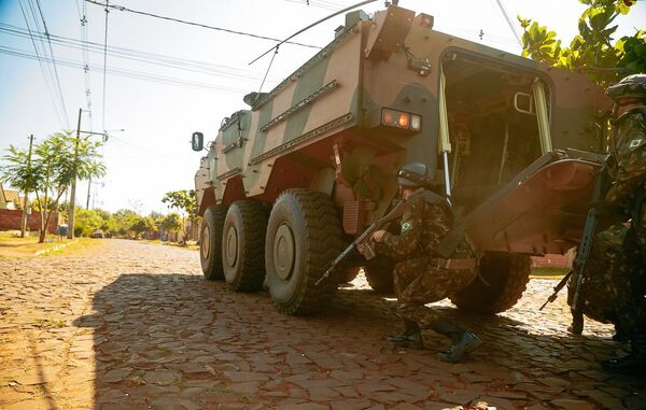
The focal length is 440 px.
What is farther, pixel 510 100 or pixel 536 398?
pixel 510 100

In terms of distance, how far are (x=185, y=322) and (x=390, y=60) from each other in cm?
298

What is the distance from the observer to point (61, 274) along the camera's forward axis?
293 inches

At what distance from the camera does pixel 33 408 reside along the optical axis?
6.89ft

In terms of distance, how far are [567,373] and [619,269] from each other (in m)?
0.80

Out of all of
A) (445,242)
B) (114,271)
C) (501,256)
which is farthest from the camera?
(114,271)

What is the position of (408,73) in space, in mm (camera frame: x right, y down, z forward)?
(698, -1072, 3559)

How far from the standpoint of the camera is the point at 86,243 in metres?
23.2

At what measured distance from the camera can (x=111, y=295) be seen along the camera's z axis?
5.54 m

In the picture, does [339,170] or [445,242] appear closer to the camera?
[445,242]

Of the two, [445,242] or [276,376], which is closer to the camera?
[276,376]

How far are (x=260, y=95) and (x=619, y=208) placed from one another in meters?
4.45

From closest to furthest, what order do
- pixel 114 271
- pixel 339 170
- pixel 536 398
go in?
pixel 536 398 < pixel 339 170 < pixel 114 271

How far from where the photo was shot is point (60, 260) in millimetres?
10469

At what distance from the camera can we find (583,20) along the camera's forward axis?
18.5 ft

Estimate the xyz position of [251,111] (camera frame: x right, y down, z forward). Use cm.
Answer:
(-105, -138, 640)

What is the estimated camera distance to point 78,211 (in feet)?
161

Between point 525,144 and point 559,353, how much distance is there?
2.18 metres

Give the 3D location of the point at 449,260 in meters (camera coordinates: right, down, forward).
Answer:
(0.92, 0.41, 3.16)

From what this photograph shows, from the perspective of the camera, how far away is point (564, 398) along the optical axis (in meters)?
2.50

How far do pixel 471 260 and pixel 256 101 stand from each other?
3937mm

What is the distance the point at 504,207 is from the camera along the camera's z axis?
3.31 meters

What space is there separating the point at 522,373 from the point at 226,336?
89.4 inches
